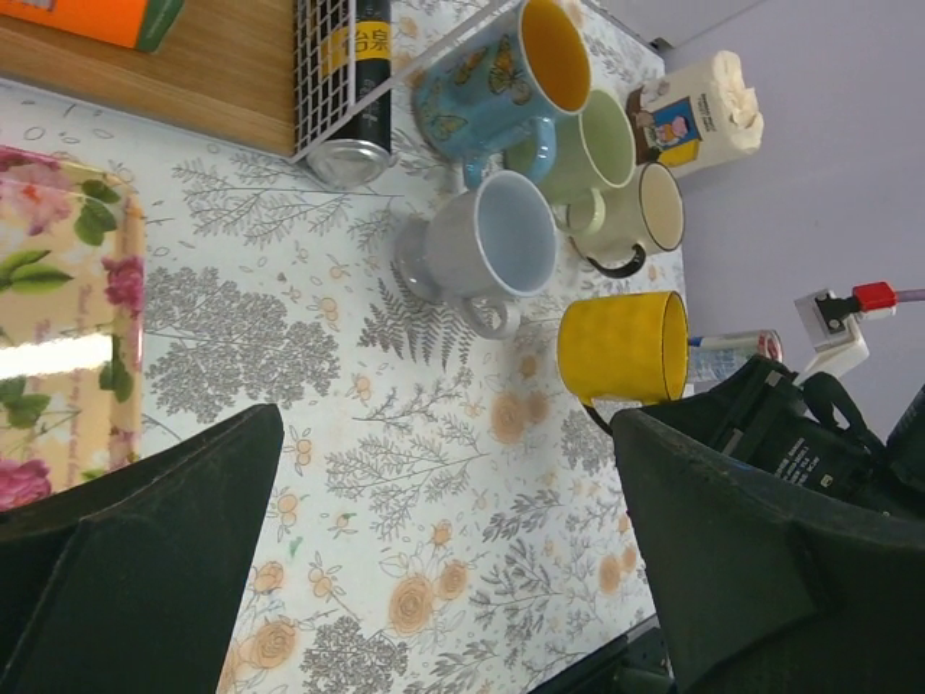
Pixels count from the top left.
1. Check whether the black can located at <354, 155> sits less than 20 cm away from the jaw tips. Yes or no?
No
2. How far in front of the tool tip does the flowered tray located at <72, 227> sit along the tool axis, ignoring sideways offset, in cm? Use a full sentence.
To be level with the flowered tray located at <72, 227>, the gripper must still advance 14.8 cm.
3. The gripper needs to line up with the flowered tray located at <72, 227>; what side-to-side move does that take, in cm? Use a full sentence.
The left/right gap between the gripper fingers and the flowered tray located at <72, 227> measures 19.2 cm left.
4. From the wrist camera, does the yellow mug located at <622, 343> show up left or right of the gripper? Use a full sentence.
Horizontally, the yellow mug located at <622, 343> is offset from the gripper to the right.
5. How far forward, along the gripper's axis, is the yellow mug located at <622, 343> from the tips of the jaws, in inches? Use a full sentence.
Ignoring sideways offset, the yellow mug located at <622, 343> is ahead of the fingertips along the approach axis by 7.5 in.
